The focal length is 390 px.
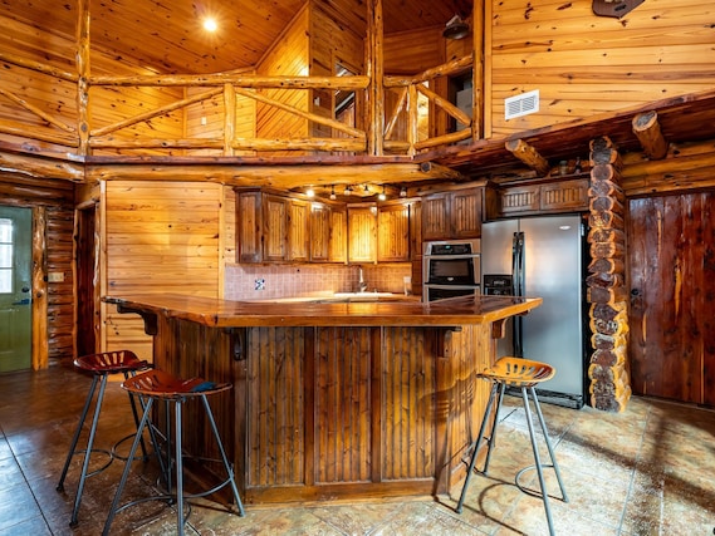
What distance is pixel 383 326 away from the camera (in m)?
2.29

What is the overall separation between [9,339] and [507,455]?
20.5ft

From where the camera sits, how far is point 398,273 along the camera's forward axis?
21.2 feet

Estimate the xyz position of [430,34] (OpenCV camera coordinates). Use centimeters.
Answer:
(116, -370, 613)

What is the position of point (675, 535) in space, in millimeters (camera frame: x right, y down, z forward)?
(1637, 1377, 1980)

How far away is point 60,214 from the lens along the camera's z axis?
566cm

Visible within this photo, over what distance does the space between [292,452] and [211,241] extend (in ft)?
11.6

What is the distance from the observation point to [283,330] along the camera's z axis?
2263mm

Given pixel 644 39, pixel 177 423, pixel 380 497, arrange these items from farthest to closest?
pixel 644 39, pixel 380 497, pixel 177 423

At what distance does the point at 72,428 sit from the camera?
3391 mm

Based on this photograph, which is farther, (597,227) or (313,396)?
(597,227)

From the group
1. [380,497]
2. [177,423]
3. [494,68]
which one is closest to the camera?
[177,423]

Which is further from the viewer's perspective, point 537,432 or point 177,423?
point 537,432

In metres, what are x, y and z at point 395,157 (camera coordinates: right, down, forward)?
(0.42, -1.23, 4.32)

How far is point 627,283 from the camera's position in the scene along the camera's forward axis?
418cm

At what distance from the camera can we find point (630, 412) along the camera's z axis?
370cm

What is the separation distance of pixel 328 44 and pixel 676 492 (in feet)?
19.9

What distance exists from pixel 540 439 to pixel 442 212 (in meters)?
2.78

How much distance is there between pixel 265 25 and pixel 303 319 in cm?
525

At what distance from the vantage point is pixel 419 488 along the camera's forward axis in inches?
91.4

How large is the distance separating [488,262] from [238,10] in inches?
184

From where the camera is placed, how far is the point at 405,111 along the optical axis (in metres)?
6.49

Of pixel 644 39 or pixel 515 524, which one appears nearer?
pixel 515 524
